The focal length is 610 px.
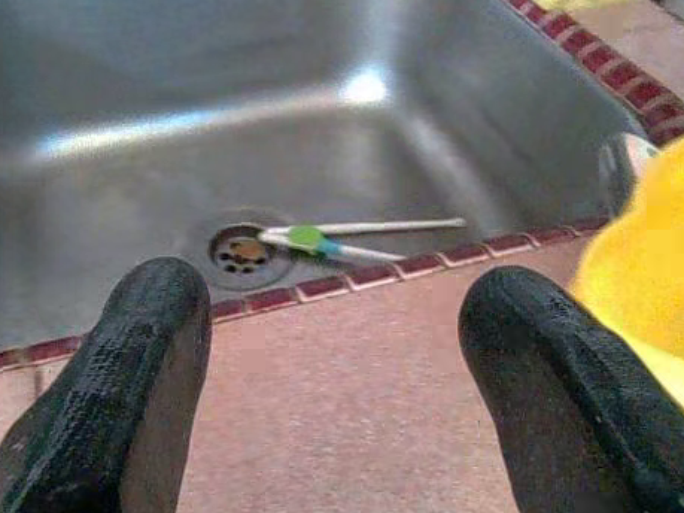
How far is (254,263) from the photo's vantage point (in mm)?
441

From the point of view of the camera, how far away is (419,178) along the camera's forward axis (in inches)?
19.87

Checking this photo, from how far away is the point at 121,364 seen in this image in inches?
2.73

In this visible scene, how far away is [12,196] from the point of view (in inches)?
16.98

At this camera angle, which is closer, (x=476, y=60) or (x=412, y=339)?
(x=412, y=339)

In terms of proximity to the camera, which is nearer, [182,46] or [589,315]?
[589,315]

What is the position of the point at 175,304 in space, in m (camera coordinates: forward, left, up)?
(0.089, 0.025, -0.007)

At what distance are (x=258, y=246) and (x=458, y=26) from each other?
0.224m

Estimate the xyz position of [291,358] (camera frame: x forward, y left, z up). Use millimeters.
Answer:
(200, 17, -34)

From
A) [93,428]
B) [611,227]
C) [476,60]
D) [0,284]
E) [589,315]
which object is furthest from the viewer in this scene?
[476,60]

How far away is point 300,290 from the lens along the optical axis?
0.729 feet

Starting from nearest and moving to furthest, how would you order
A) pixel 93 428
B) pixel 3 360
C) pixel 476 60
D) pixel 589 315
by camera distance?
pixel 93 428 → pixel 589 315 → pixel 3 360 → pixel 476 60

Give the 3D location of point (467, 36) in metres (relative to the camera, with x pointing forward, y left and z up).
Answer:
(0.452, -0.092, 0.163)

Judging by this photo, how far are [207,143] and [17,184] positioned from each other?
15.5 centimetres

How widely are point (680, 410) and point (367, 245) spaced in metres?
0.390

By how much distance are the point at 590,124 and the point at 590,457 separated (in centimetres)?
33.4

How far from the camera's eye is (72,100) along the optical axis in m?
0.451

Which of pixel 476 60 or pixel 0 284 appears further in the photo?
pixel 476 60

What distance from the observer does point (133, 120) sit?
48.5 centimetres

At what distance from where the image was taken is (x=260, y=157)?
50.8 cm

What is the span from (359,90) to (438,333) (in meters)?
0.370

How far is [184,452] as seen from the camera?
0.297 ft

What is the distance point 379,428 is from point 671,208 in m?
0.111
